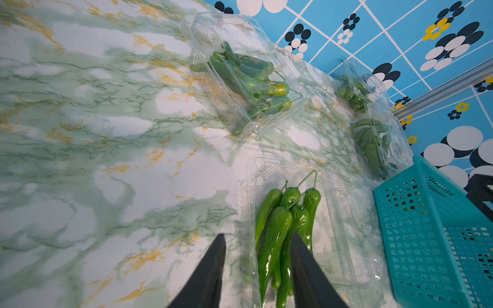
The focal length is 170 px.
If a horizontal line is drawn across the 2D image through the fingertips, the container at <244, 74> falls above it.
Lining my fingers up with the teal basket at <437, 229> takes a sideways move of 28.2 cm right.
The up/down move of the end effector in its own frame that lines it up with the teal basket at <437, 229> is 14.3 cm down.
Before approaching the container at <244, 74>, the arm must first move 1.5 cm left and 6.1 cm up.
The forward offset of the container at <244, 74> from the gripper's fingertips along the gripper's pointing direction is 20.0 cm.
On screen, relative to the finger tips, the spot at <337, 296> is lower.
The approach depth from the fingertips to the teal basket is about 12.0 cm.
